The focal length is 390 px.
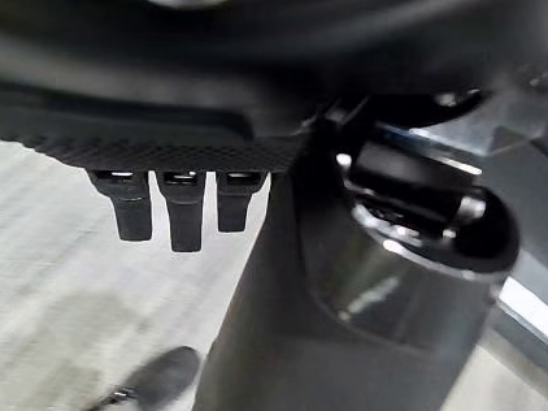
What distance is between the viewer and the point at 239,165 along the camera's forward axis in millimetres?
83

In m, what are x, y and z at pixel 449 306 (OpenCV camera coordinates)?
(0.027, 0.016, 0.064)

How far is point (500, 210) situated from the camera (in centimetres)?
7.0

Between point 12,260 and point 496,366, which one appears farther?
point 496,366

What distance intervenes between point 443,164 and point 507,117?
13 millimetres

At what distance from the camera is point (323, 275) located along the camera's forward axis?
68 millimetres

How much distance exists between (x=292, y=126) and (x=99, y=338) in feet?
1.946

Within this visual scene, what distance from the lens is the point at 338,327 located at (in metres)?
0.070

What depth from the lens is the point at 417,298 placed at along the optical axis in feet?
0.210

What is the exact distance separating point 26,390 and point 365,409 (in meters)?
0.605

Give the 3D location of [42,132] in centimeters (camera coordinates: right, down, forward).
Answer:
(-3.7, -1.2, 6.0)

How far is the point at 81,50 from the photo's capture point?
50 mm

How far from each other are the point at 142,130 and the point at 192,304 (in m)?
0.584

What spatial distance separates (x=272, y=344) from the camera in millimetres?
79

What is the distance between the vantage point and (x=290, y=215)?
0.074 meters

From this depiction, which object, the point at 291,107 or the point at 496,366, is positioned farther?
the point at 496,366

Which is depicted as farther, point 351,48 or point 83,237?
point 83,237

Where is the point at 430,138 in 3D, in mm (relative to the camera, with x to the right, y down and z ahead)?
(26, -11, 69)

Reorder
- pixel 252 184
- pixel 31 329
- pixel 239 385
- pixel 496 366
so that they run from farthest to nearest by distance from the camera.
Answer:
1. pixel 496 366
2. pixel 31 329
3. pixel 252 184
4. pixel 239 385

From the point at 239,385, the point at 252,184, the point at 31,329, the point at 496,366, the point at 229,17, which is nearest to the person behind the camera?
the point at 229,17

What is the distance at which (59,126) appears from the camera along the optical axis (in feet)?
0.196

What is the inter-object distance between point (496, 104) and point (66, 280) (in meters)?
0.621

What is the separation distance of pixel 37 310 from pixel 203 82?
0.614 m
